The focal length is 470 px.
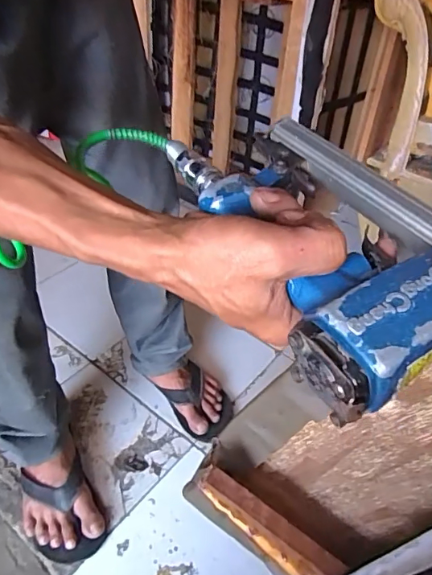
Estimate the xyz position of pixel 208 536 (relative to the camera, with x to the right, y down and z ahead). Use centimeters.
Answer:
(-1.1, 40.8, 77.6)

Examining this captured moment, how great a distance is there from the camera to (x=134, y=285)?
0.804 metres

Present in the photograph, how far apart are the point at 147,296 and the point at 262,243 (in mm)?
585

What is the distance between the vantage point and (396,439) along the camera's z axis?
47.7 centimetres

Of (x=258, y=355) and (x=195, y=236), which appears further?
(x=258, y=355)

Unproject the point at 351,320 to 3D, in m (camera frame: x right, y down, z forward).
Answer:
(0.063, 0.015, 0.215)

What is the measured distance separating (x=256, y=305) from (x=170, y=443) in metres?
0.710

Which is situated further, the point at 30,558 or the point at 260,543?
the point at 30,558

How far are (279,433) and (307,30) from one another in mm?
844

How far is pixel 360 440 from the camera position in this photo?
511 mm

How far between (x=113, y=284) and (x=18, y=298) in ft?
1.052

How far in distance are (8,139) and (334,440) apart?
45.2 cm

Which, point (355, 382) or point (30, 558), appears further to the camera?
point (30, 558)

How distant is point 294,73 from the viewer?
1.053 meters

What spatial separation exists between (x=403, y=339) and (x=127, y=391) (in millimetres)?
842

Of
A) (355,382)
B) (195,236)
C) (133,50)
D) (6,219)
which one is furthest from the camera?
(133,50)

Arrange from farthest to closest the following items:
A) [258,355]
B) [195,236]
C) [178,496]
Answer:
[258,355] > [178,496] > [195,236]

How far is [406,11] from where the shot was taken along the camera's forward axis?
0.808m

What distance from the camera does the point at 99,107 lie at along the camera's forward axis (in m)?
0.570

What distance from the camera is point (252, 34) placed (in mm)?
1359

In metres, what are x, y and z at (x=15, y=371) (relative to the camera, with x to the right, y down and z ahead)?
(-0.238, 0.100, 0.572)

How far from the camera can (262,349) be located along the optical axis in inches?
40.54

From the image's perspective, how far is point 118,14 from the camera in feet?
1.786
